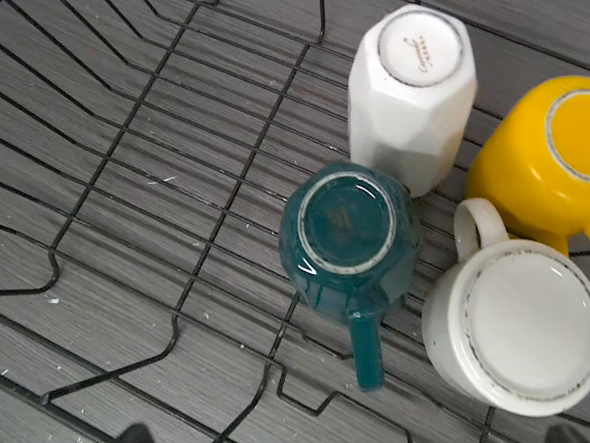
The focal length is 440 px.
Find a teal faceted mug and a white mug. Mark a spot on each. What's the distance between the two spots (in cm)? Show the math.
Teal faceted mug: at (347, 226), depth ≈ 20.8 cm
White mug: at (512, 308), depth ≈ 22.5 cm
Gap in the image plane ≈ 9.4 cm
Depth gap = 22.5 - 20.8 = 1.7 cm
Straight-line distance = √(gap in the image plane² + depth gap²) = √(9.4² + 1.7²) = 9.6 cm
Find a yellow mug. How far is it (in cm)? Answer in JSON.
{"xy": [564, 163], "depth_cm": 22.8}
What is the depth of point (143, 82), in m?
0.40
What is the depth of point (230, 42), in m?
0.39
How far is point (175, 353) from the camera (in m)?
0.33
